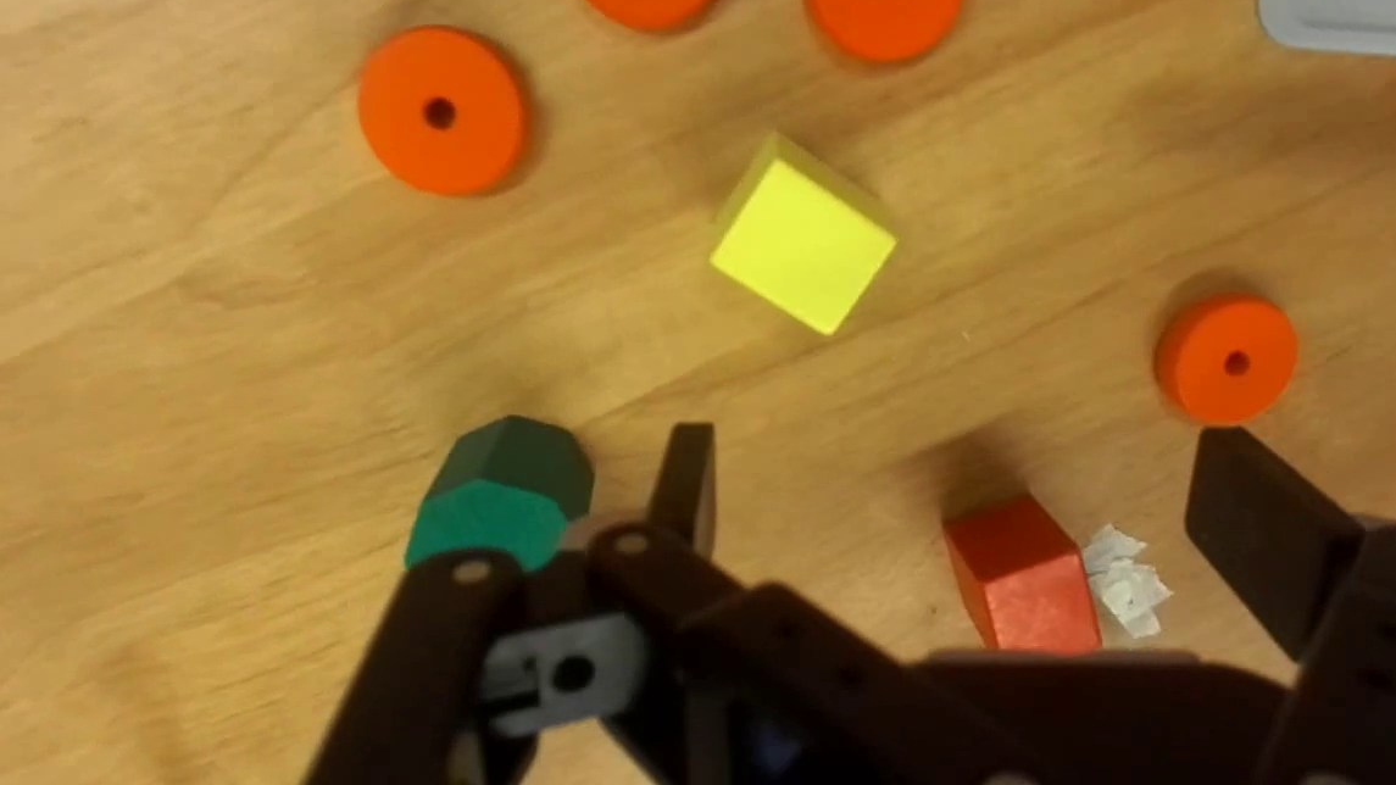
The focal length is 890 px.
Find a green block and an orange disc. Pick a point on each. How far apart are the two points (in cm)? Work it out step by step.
Green block: at (501, 491), depth ≈ 19.7 cm
Orange disc: at (1201, 361), depth ≈ 24.3 cm
Gap in the image plane ≈ 17.8 cm
Depth gap = 24.3 − 19.7 = 4.6 cm
Straight-line distance = √(gap in the image plane² + depth gap²) = √(17.8² + 4.6²) = 18.4 cm
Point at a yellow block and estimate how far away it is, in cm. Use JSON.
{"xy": [804, 239], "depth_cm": 19.9}
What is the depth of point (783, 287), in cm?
20.2
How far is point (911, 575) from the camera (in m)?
0.263
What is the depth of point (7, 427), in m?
0.215
